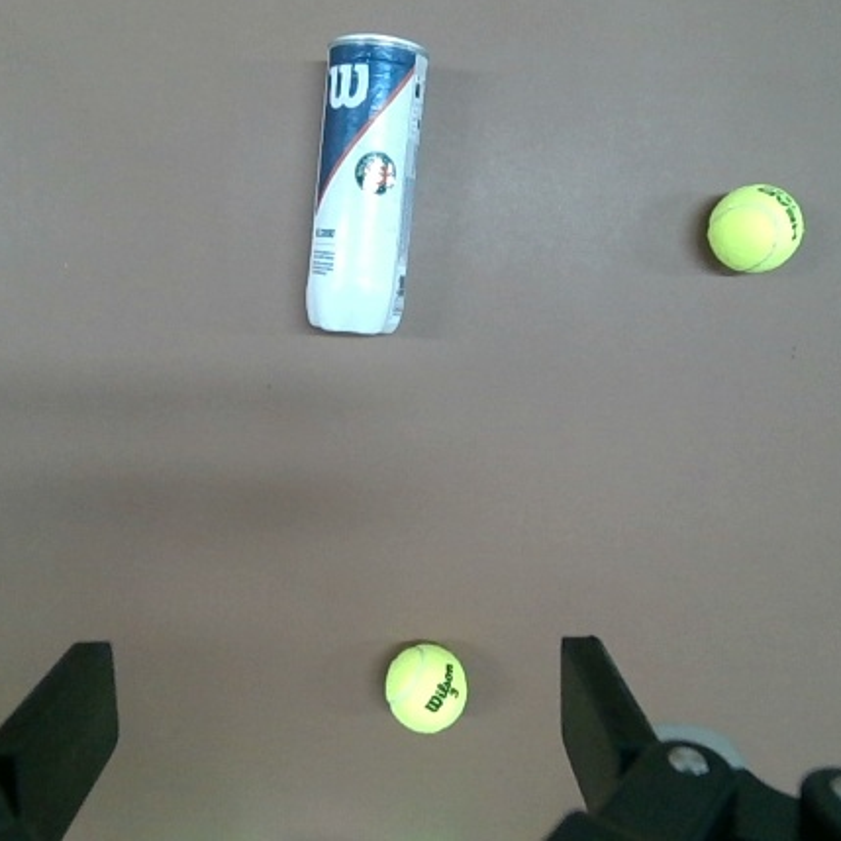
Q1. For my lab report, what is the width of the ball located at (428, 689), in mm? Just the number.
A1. 68

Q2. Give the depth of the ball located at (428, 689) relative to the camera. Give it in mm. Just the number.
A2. 607

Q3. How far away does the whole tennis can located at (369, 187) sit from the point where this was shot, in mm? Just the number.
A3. 543

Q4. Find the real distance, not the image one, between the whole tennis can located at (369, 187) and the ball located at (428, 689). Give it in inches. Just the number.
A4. 15.5

